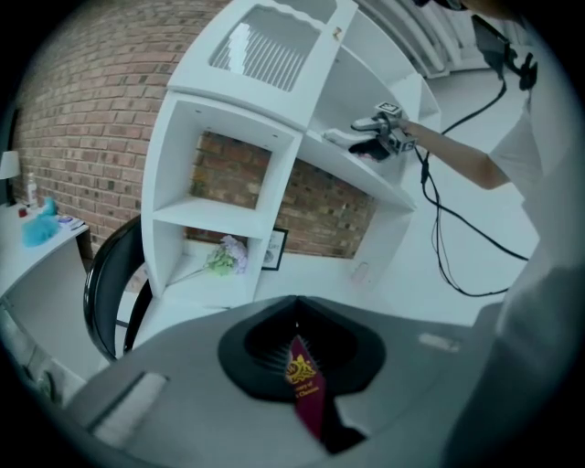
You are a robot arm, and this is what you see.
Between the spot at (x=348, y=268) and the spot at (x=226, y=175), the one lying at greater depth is the spot at (x=348, y=268).
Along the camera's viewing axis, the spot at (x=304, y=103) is 22.7 cm out.
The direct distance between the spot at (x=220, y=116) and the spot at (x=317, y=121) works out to 41.2 cm.
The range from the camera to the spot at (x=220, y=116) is 22.6 cm.
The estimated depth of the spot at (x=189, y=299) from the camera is 31.6 cm.
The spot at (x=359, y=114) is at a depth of 49.2 cm.
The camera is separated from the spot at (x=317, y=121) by 47.8 cm.
